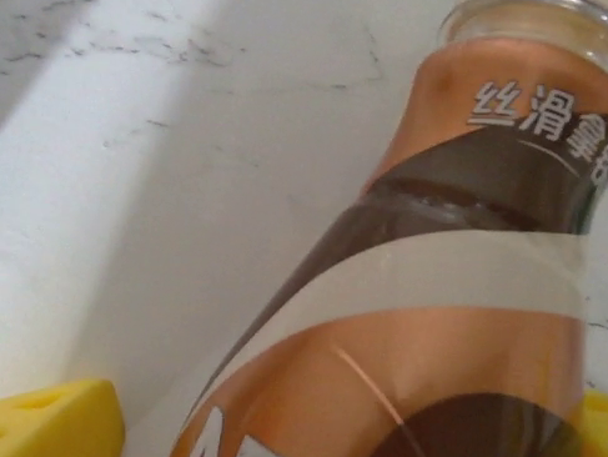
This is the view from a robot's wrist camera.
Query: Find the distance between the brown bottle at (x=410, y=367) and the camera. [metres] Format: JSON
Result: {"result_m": 0.053}
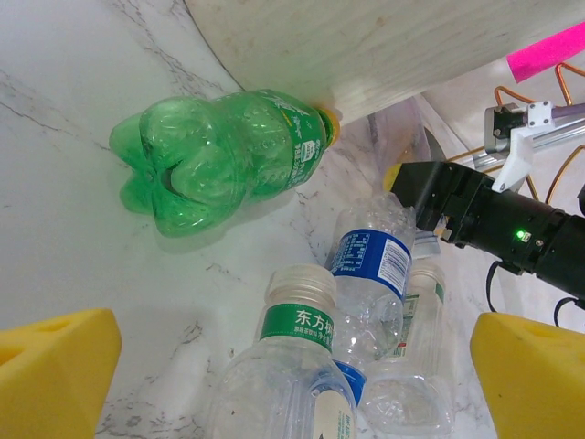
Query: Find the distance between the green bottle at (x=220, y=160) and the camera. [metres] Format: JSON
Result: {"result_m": 0.147}
